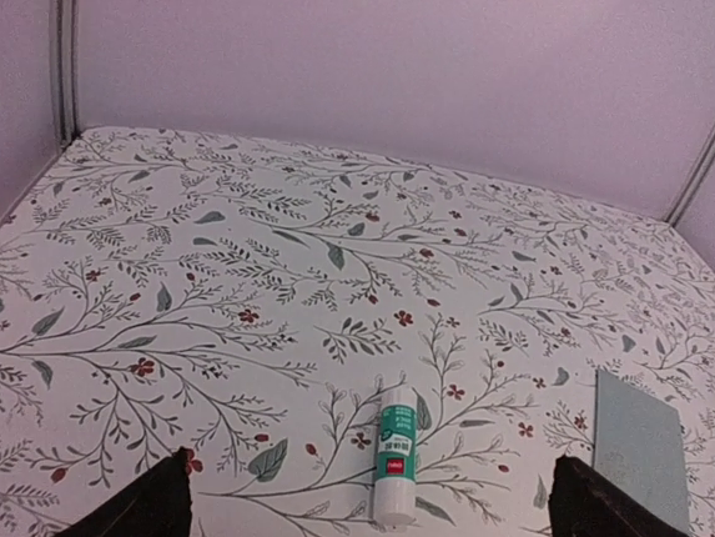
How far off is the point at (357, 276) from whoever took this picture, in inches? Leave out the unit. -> 15.1
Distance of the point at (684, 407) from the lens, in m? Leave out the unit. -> 0.337
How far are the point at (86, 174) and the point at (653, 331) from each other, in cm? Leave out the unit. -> 69.5
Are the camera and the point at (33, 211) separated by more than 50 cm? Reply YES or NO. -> NO.
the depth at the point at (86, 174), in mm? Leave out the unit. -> 414
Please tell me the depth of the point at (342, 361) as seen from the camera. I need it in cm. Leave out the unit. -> 30.5
